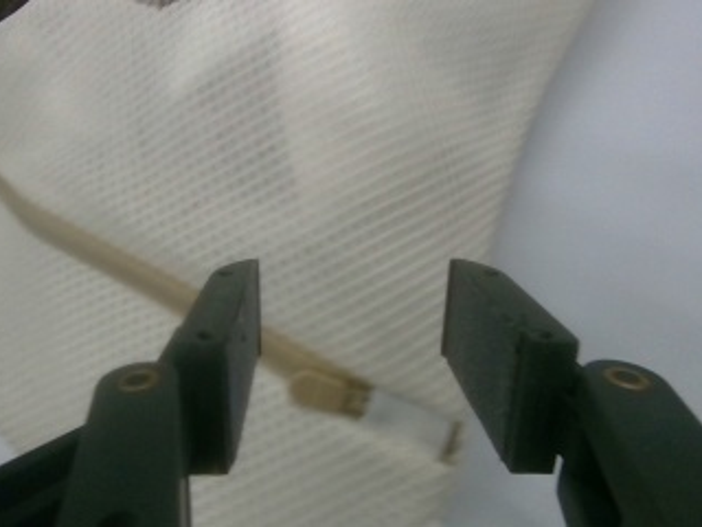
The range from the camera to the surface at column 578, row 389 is 0.073 metres.
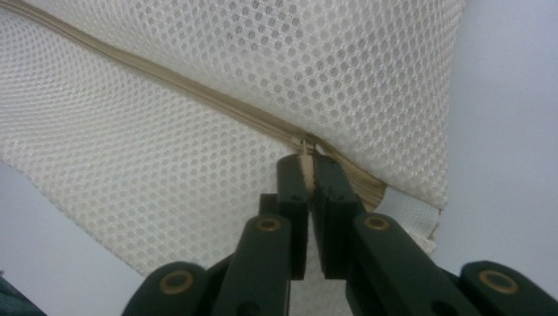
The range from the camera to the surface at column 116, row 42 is 0.130 metres.
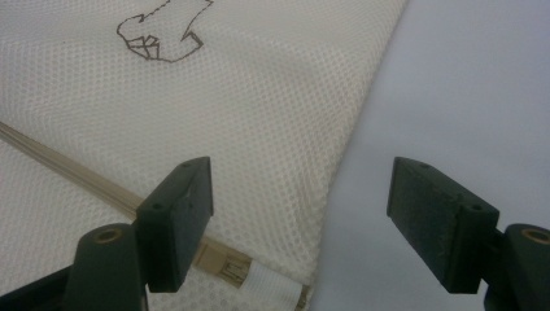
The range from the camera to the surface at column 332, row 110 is 0.168 metres.
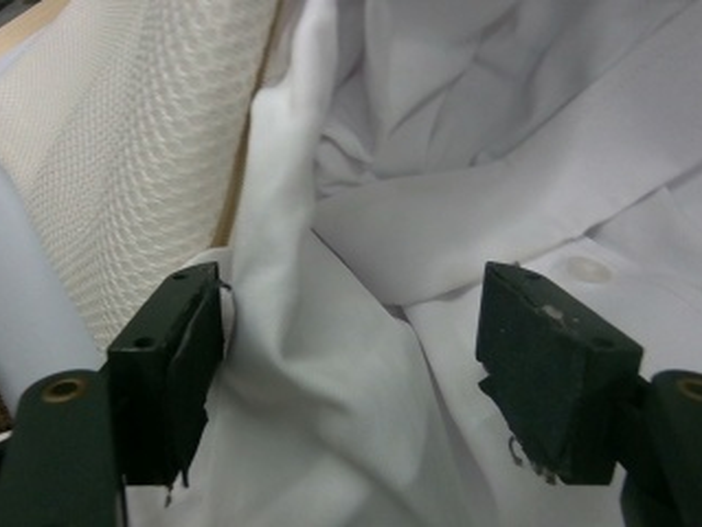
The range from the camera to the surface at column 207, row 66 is 0.117 metres.
